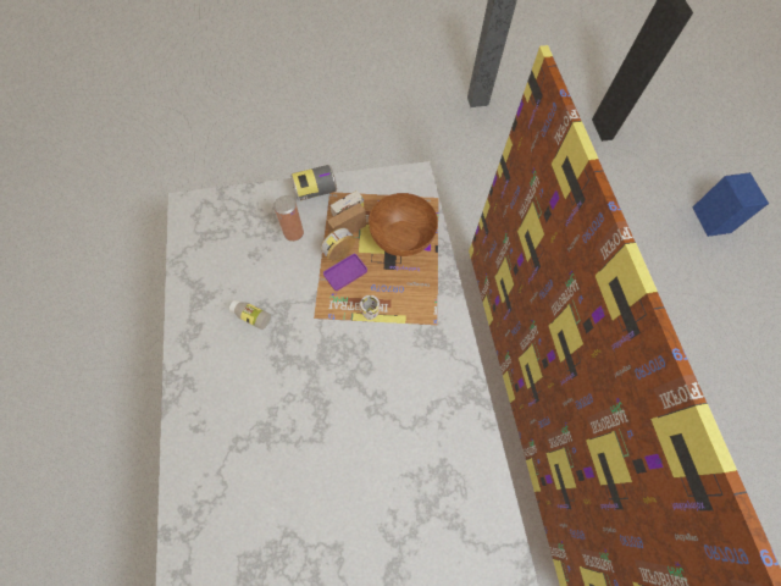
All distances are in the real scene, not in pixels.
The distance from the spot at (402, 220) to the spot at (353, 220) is 140 mm.
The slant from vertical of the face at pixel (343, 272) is 90 deg.
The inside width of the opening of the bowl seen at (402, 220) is 171 mm.
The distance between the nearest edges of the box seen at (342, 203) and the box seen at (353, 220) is 27 mm.
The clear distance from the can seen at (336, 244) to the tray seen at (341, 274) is 11 mm.
